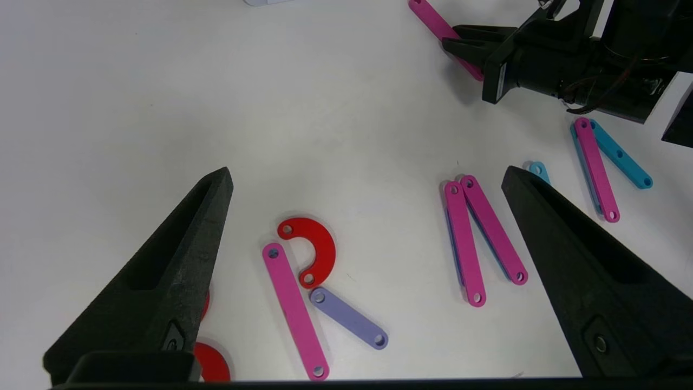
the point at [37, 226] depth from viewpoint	0.295 m
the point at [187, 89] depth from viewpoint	0.343 m
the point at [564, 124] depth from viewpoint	0.427 m
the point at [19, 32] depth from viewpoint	0.322 m
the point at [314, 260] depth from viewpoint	0.335 m
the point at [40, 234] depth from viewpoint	0.294 m
